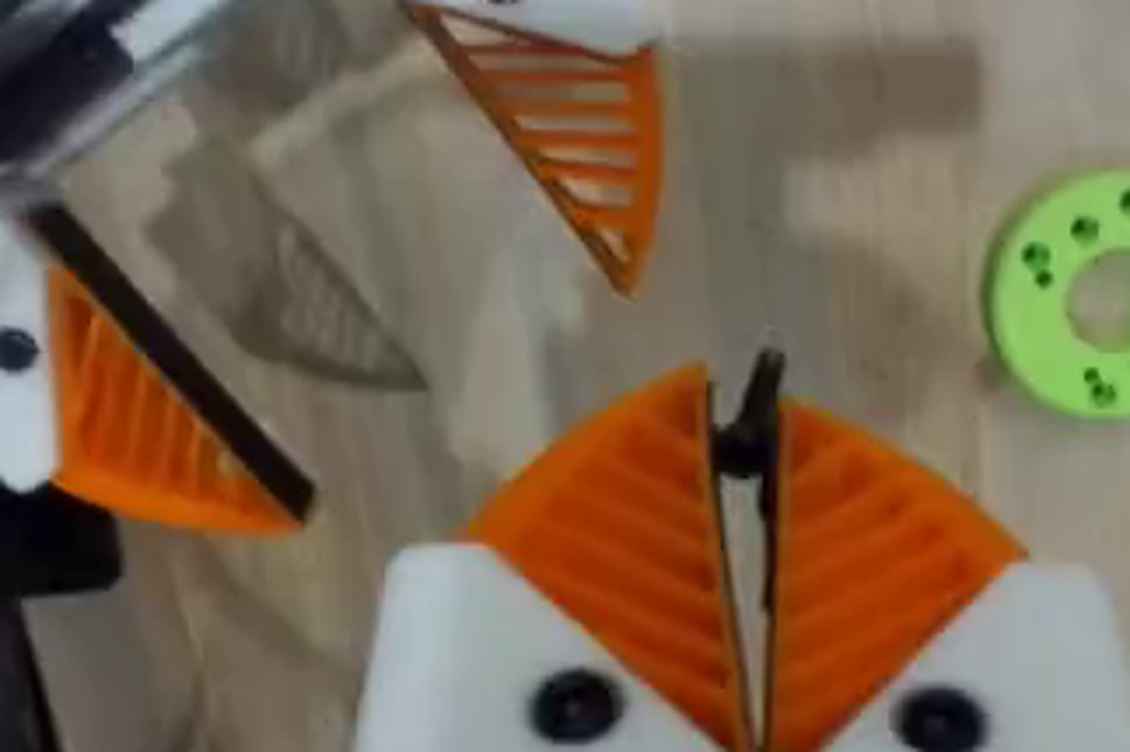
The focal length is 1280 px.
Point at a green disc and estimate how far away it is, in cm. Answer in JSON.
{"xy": [1114, 215], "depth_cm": 44.2}
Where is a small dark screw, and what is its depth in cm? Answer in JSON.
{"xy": [575, 708], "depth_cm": 13.9}
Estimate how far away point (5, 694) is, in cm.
138.2
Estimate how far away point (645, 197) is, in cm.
27.8
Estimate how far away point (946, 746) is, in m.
0.133
